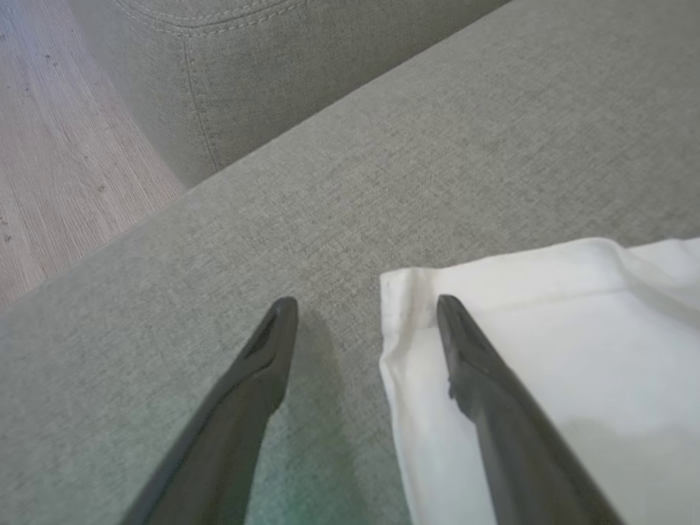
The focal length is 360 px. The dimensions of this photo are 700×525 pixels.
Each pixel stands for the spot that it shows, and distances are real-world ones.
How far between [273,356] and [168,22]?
0.23 meters

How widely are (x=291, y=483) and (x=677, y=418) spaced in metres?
0.10

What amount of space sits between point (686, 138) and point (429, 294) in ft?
0.35

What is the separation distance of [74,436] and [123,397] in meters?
0.02

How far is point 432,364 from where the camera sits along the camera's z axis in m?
0.10

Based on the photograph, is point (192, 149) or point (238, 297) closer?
point (238, 297)

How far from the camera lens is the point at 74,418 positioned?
0.10m

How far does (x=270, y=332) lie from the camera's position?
0.09 meters

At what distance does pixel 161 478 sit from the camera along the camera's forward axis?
55mm

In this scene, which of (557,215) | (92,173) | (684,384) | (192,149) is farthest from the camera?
(92,173)

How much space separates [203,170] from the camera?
27.8 cm

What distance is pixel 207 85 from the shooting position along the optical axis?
8.93 inches

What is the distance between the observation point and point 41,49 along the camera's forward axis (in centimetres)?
68.4

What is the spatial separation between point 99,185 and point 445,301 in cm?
64.7

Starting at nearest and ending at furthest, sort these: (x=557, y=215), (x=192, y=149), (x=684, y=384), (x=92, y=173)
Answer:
(x=684, y=384)
(x=557, y=215)
(x=192, y=149)
(x=92, y=173)

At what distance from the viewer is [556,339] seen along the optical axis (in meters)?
0.10

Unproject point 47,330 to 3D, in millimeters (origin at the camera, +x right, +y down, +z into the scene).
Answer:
(-103, 23, 121)

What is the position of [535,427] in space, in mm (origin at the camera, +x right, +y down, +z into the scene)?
(33, 29, 60)

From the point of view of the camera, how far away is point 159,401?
10.2 centimetres

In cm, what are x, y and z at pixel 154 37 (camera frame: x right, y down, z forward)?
(-11.8, -13.6, 22.0)

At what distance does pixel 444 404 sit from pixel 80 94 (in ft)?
2.67

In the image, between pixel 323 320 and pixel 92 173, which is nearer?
pixel 323 320

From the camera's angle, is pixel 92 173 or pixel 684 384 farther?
pixel 92 173
